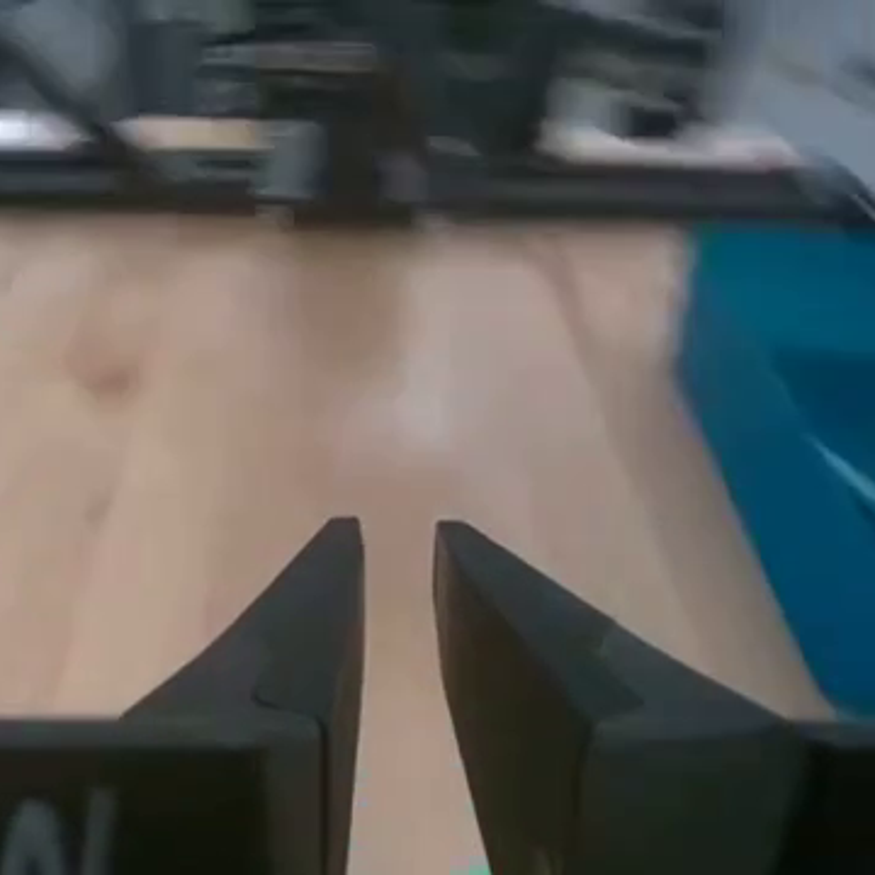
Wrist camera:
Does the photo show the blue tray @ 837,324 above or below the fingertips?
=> In the photo, the blue tray @ 837,324 is above the fingertips.
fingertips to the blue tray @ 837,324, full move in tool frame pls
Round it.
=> Measured from the fingertips in the gripper's own frame, the blue tray @ 837,324 lies 0.27 m to the right, 0.04 m down and 0.33 m forward.
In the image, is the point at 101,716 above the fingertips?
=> No.
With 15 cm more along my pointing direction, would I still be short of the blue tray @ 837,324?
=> Yes
